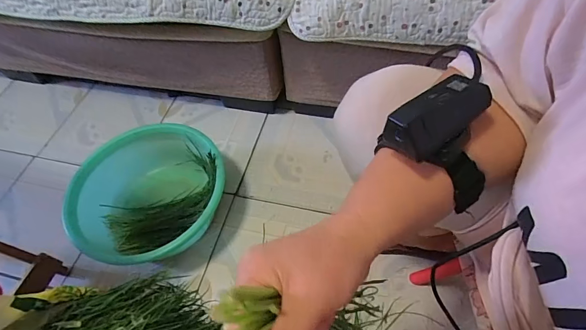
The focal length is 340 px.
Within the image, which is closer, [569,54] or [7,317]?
[569,54]

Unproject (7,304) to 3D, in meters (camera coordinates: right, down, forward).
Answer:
(-0.299, 0.146, 0.358)

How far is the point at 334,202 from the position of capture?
2.598ft

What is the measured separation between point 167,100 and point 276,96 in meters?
0.35

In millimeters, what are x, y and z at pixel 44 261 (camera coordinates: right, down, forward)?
(-509, 198, 698)

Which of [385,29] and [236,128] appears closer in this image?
[385,29]

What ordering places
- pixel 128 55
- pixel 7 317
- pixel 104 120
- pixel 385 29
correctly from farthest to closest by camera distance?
pixel 104 120 → pixel 128 55 → pixel 385 29 → pixel 7 317

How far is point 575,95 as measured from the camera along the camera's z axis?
0.20 m

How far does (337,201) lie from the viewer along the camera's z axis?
79.2 cm

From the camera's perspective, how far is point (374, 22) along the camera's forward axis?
61.9 centimetres

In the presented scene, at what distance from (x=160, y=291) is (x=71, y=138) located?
667 millimetres

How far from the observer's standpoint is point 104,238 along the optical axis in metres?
0.74

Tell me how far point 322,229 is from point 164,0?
2.030 feet

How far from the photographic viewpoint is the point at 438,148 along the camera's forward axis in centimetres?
22.5

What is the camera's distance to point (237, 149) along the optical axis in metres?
0.89

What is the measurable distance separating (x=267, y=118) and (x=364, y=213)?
735 mm

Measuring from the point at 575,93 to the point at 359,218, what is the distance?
0.492 feet

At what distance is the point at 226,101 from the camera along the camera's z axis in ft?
3.16

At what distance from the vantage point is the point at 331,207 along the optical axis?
785mm

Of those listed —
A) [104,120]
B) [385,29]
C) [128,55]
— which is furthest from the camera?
[104,120]

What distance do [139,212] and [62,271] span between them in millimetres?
187

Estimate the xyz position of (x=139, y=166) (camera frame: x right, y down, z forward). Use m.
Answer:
(-0.379, 0.003, 0.844)

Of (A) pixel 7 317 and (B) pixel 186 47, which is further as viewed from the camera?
(B) pixel 186 47
